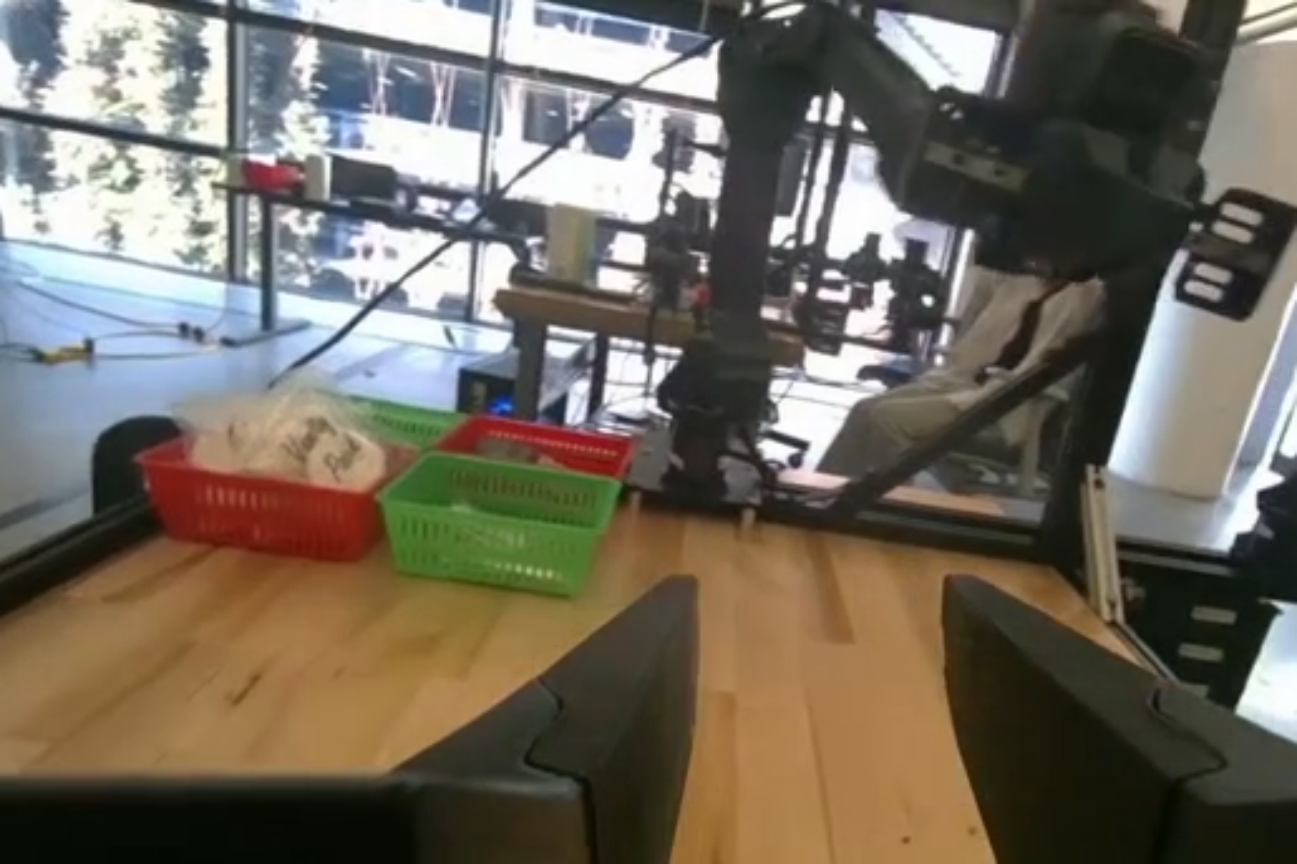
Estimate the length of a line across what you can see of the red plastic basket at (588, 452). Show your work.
True size ~ 15.8 cm
Edges: (451, 432), (631, 459)
Size in the image = sqrt((631 - 451)**2 + (459 - 432)**2) = 182 px
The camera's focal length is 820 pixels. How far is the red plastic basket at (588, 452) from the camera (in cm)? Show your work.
Distance = focal length * true size / size in the image = 820 * 15.8 / 182 = 71.2 cm
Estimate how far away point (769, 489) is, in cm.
78.9
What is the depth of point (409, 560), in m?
0.553
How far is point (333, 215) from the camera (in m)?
3.963
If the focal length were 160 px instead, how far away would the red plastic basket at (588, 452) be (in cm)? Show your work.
Distance = focal length * true size / size in the image = 160 * 15.8 / 182 = 13.9 cm
